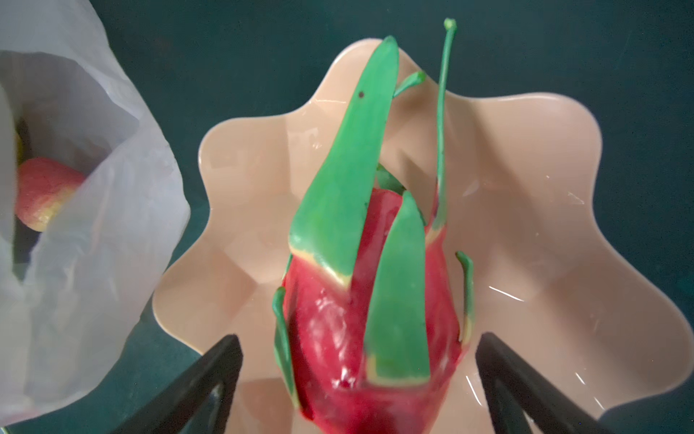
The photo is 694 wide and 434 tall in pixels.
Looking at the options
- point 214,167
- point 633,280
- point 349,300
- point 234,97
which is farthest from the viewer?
point 234,97

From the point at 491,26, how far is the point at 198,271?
25.6 centimetres

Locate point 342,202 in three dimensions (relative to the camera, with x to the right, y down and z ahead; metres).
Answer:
(-0.004, -0.003, 0.082)

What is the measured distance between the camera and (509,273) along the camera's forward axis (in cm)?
15.3

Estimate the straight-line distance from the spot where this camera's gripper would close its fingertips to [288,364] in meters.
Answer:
0.025

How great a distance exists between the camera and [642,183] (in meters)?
0.154

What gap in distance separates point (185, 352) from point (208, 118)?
20.2 centimetres

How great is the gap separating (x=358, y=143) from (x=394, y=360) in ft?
0.223

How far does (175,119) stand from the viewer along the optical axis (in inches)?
8.96

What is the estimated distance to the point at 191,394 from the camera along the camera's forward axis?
0.225ft

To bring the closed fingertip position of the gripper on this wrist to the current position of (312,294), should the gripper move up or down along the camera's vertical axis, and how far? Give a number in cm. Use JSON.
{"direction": "up", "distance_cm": 2.5}

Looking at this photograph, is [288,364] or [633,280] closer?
[288,364]

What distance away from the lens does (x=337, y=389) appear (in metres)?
0.075

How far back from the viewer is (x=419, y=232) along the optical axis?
84mm

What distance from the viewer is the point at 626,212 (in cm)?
15.6

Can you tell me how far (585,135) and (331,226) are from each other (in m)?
0.119

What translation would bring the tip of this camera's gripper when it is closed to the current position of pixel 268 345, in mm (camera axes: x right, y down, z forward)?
(-61, 39, 79)

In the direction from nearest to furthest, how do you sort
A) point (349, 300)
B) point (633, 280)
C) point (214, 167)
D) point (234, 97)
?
point (349, 300) → point (633, 280) → point (214, 167) → point (234, 97)

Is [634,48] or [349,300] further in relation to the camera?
[634,48]

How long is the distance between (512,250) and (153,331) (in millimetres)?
313

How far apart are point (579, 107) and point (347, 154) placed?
104mm

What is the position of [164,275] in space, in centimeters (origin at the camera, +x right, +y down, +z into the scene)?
(-11.7, 3.7, 14.9)

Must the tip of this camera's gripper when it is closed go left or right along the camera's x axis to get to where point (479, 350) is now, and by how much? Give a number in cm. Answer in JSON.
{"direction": "right", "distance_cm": 4.9}

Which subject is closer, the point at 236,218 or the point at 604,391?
the point at 604,391

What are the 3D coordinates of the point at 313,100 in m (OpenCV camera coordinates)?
(-0.025, -0.062, 0.148)

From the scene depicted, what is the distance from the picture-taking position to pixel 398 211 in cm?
8.6

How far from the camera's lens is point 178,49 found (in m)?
0.227
